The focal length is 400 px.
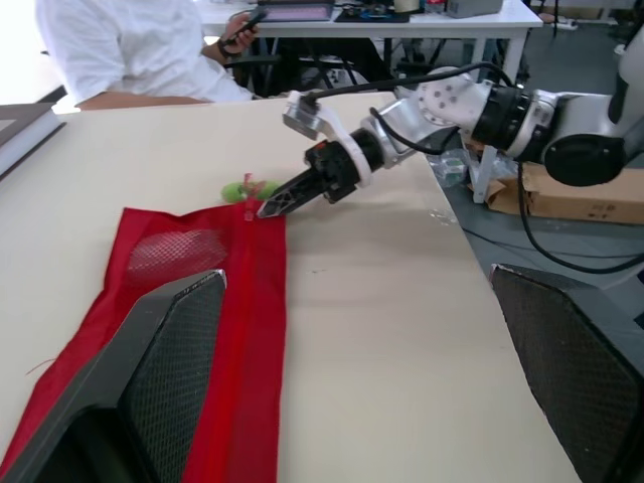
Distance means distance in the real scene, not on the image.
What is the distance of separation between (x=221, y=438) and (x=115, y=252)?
22.7cm

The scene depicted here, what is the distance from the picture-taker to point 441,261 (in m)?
0.374

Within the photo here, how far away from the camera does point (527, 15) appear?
1269 millimetres

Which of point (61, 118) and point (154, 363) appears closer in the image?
point (154, 363)

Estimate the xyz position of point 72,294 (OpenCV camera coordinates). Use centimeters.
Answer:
(-22.6, 4.7, 35.2)

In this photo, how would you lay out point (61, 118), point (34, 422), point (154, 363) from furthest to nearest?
point (61, 118), point (34, 422), point (154, 363)

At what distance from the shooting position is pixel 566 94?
355 mm

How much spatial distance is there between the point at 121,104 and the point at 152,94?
0.478 feet

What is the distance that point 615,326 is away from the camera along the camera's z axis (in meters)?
0.065

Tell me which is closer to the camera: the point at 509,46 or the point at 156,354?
the point at 156,354

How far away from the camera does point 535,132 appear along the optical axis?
13.92 inches

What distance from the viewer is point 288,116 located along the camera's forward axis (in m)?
0.370

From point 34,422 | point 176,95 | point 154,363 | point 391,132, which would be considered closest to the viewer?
point 154,363

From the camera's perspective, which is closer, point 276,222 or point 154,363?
point 154,363

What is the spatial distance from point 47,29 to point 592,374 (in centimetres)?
115.2

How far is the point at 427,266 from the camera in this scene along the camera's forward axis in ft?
1.211

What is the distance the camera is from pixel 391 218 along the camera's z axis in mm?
424

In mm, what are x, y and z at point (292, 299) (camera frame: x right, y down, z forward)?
(-27, 50, 344)

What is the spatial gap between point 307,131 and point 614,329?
348 mm

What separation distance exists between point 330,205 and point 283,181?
0.238ft

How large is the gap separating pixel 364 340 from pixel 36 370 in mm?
252

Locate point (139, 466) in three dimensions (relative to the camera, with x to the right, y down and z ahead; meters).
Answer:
(-0.028, 0.035, 0.060)

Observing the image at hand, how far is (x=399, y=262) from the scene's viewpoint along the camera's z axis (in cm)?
37.5
